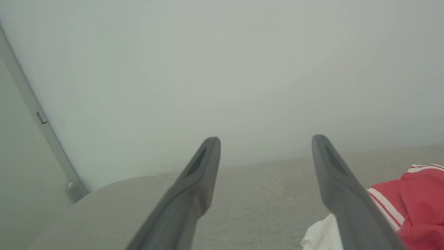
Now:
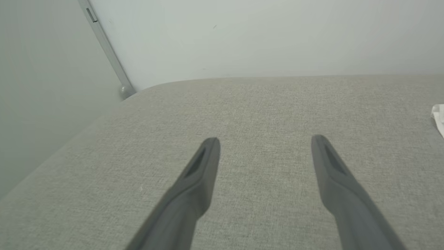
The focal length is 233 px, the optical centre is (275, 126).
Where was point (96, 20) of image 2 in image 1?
[46, 121]
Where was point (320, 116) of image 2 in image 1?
[252, 212]
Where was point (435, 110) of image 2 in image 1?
hidden
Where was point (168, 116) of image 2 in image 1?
[117, 226]
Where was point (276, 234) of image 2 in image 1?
out of view
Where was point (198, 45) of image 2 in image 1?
[149, 138]
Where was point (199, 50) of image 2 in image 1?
[150, 142]
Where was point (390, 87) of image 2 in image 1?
[309, 175]
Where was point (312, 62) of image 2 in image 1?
[255, 145]
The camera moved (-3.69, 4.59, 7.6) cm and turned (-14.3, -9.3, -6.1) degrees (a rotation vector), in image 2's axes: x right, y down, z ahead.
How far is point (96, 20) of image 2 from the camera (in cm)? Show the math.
Same point in image 1: (46, 121)
Lens distortion: too large to triangulate
Depth ≈ 59.8 cm
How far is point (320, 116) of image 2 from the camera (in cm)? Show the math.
Same point in image 1: (252, 212)
Lens distortion: small
With the camera's turn undone = (252, 212) rotated by (14.3, 9.3, 6.1) degrees = (285, 149)
Parallax in x = 285 − 320 = -35 px
Pixels from centre = 285 − 275 = 10 px
Depth = (focal length × move right − pixels from centre × move ahead) ÷ parallax = (233 × (-3.69) − 10 × 7.6) ÷ (-35) = (-859.77 − 76) ÷ (-35) = -935.77 ÷ (-35) = 26.7 cm
